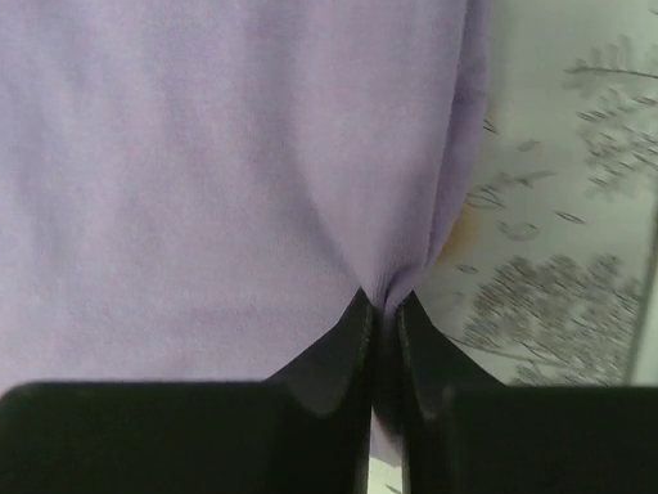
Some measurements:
Horizontal alignment with the purple cloth at (231, 104) requires moving which way, left or right?
[a] right [b] left
[b]
Along the tool's pointing axis, how far past the tip is the purple cloth at (231, 104)?
[a] 3 cm [b] 5 cm
[b]
